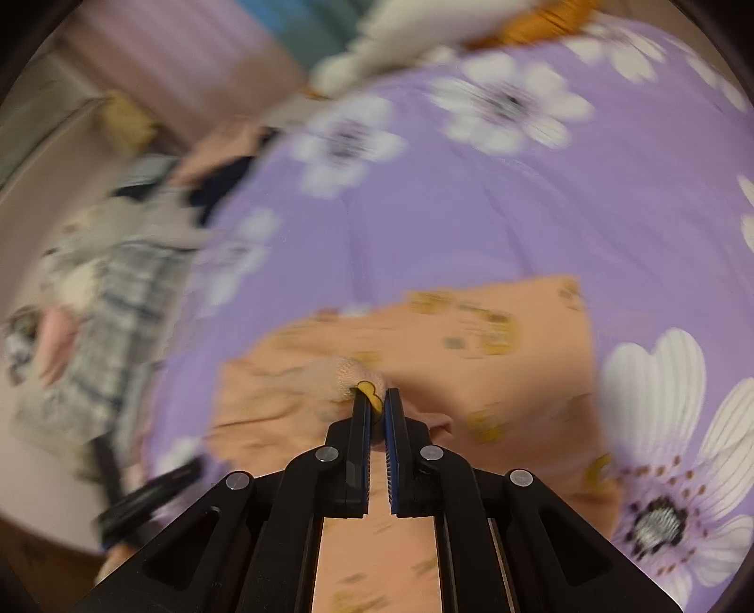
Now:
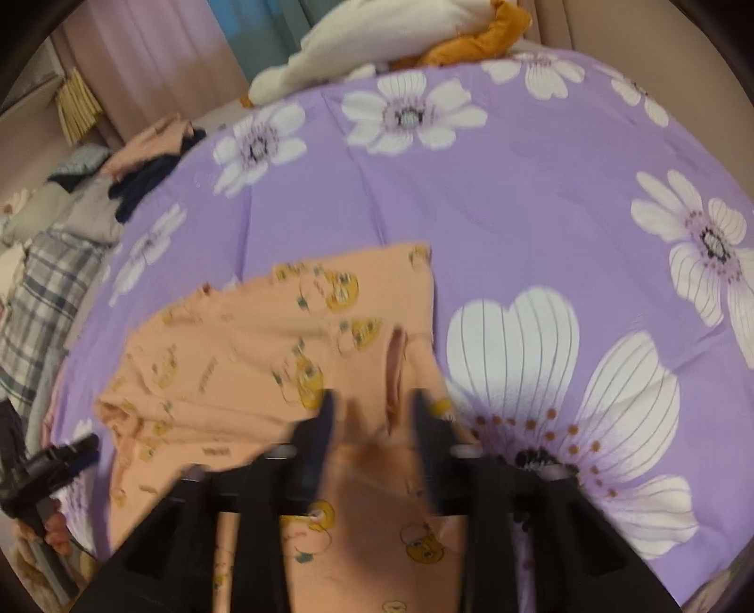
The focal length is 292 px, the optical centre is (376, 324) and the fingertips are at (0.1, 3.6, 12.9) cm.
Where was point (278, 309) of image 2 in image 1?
[428, 347]
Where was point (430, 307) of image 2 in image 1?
[594, 355]
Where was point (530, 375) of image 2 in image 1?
[666, 424]
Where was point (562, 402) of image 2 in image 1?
[686, 449]
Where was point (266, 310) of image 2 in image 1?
[415, 349]
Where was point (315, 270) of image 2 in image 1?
[464, 305]
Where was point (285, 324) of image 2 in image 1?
[438, 365]
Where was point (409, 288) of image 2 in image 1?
[572, 333]
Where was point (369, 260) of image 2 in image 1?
[521, 296]
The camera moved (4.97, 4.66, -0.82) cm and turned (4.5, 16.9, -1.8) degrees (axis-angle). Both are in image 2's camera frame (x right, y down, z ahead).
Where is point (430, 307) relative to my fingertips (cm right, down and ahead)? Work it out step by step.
In image 1: (594, 355)
Lens distortion: too large to triangulate
Estimated depth ≈ 17.3 cm
Right of the camera = (x - centre x) · depth / focal length = (430 - 376) · 17.3 / 292 = 3.2 cm
Down from the camera = (y - centre y) · depth / focal length = (307 - 324) · 17.3 / 292 = -1.0 cm
Offset = (right, down, depth) - fingertips = (3.2, -1.0, 17.3) - (0.1, 3.6, 12.9) = (3.1, -4.6, 4.4) cm
Between the fingers? no
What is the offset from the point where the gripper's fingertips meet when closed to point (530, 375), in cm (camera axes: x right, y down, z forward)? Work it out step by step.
In image 1: (666, 424)
Lens distortion: too large to triangulate
Estimated depth ≈ 15.2 cm
Right of the camera ≈ 9.1 cm
Down from the camera ≈ 3.0 cm
Offset = (right, down, depth) - fingertips = (9.1, 3.0, 15.2) - (0.1, 3.6, 12.9) = (9.0, -0.6, 2.3) cm
Between the fingers? no
